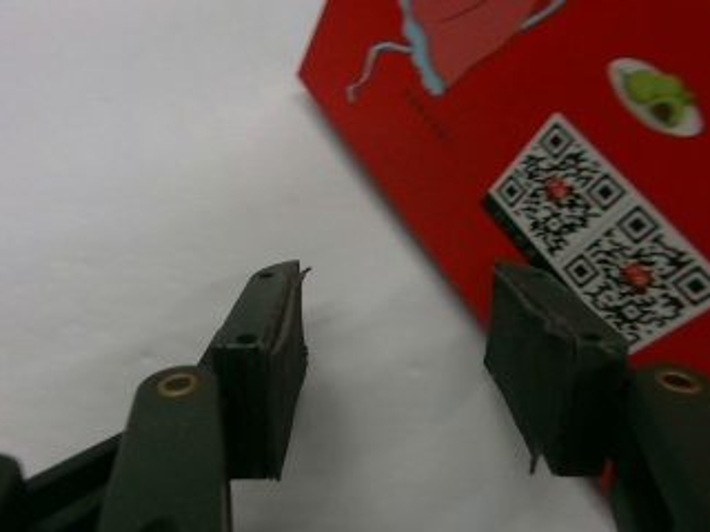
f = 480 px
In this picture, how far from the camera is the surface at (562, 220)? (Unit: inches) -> It's roughly 3.6 inches from the lens.
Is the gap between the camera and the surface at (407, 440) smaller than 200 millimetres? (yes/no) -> Yes
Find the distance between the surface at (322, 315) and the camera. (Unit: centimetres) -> Roughly 11.6 centimetres from the viewpoint.
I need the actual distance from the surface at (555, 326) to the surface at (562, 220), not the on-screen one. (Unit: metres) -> Around 0.029 metres, point to point.
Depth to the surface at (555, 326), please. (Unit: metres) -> About 0.071 metres.
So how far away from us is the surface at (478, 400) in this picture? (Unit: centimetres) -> Estimated at 11.0 centimetres.
